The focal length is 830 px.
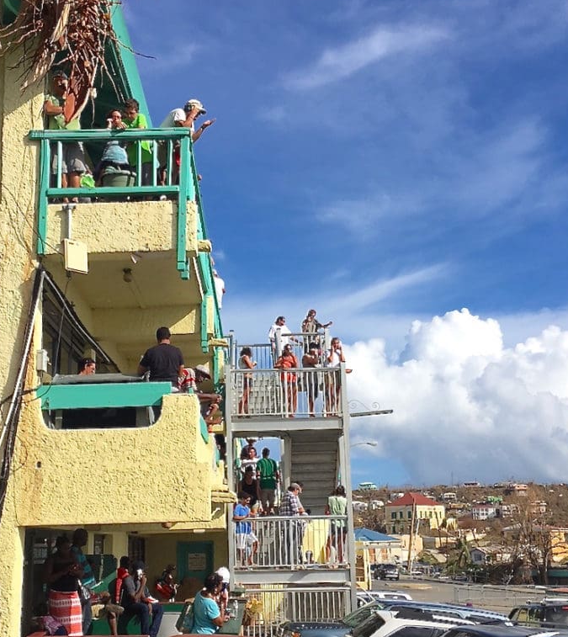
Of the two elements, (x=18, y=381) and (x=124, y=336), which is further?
(x=124, y=336)

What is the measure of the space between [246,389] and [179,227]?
739cm

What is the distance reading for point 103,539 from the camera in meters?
14.2

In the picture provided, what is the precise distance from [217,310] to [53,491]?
760 centimetres

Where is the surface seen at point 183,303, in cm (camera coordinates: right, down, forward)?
(-149, -22, 1225)

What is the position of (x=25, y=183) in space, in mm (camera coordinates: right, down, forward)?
(-2988, -1555, 9529)

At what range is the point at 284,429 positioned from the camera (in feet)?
53.7

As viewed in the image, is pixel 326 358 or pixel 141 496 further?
pixel 326 358

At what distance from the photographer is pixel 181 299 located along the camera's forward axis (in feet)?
39.4

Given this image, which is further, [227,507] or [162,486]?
[227,507]

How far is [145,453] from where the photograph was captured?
8.65 meters

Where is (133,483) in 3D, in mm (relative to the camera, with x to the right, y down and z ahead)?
(-1587, 1738, 8591)

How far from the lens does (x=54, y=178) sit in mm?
9600

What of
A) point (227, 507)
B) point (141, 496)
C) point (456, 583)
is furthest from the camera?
point (456, 583)

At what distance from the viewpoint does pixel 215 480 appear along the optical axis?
37.5 feet

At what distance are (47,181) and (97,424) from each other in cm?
285

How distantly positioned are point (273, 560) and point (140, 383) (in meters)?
7.00

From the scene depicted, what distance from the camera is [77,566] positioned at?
8.89 meters

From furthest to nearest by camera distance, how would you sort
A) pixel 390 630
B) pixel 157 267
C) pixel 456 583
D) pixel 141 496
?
pixel 456 583
pixel 390 630
pixel 157 267
pixel 141 496

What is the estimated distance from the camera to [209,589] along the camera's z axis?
30.1 ft

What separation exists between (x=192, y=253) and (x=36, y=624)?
451cm

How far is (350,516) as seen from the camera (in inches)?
599

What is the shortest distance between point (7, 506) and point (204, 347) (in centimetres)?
511
